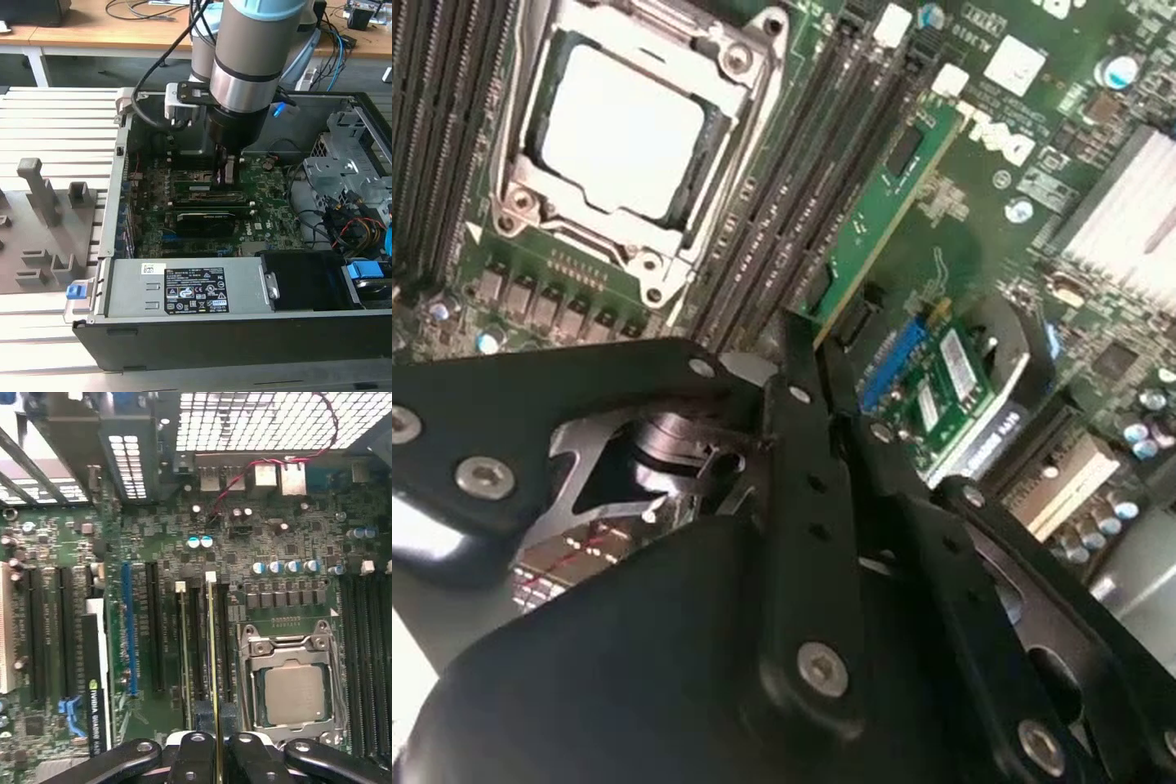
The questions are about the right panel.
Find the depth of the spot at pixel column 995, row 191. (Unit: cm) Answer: Around 20.5 centimeters.
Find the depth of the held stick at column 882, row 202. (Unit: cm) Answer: Around 16.5 centimeters.
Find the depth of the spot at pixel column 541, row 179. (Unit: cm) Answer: Around 20.4 centimeters.
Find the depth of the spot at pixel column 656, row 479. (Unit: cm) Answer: Around 11.1 centimeters.
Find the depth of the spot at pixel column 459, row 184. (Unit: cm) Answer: Around 21.3 centimeters.
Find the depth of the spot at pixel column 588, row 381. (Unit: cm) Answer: Around 9.7 centimeters.
